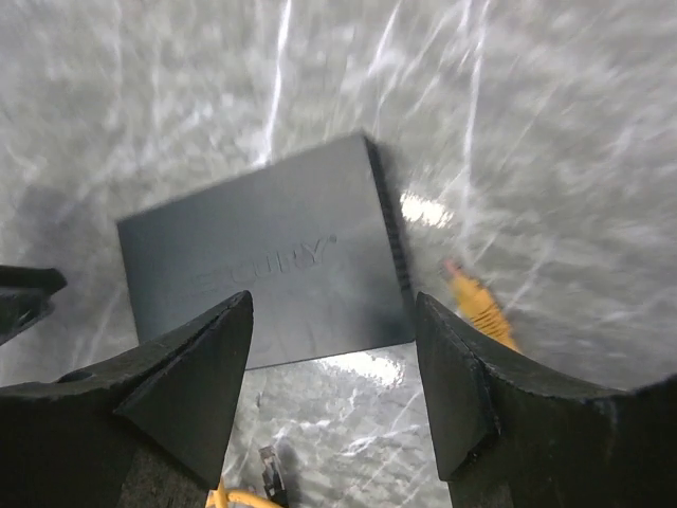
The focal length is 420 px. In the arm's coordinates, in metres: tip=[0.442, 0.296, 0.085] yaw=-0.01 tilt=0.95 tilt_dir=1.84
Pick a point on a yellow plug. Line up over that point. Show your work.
Yellow plug: at (476, 302)
Going straight down, the gripper lands at: (372, 293)
Gap right in the image ≈ 0.043 m
Gap up in the image ≈ -0.005 m
Image right, in the arm's axes = (cos(yaw), sin(yaw)) = (cos(-0.01), sin(-0.01)) = (1.000, -0.010)
Image up, in the arm's axes = (-sin(yaw), cos(yaw)) = (0.010, 1.000)
Move = gap right × image right + gap up × image up = 0.043 × (1.000, -0.010) + (-0.005) × (0.010, 1.000) = (0.043, -0.005) m
Goal = tip + move = (0.442, 0.296) + (0.043, -0.005) = (0.485, 0.291) m
Length of the move = √(0.043² + (-0.005)²) = 0.043 m
Lined up before moving (within 0.02 m)? 0.043 ≥ 0.02, so no
